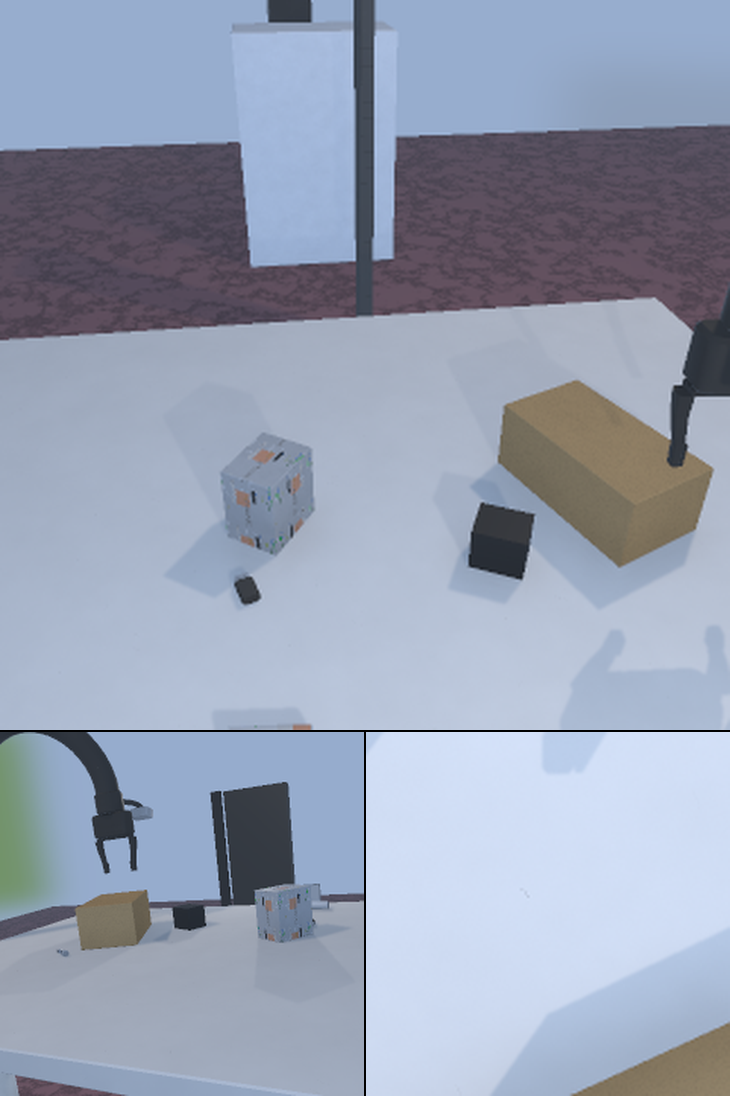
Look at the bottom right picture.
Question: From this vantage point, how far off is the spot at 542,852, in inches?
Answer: 10 inches

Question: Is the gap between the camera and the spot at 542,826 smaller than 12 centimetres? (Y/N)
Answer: N

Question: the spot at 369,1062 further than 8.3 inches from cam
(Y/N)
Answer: Y

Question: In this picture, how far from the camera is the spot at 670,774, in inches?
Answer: 10 inches

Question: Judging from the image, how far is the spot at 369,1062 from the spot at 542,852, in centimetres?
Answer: 9 centimetres

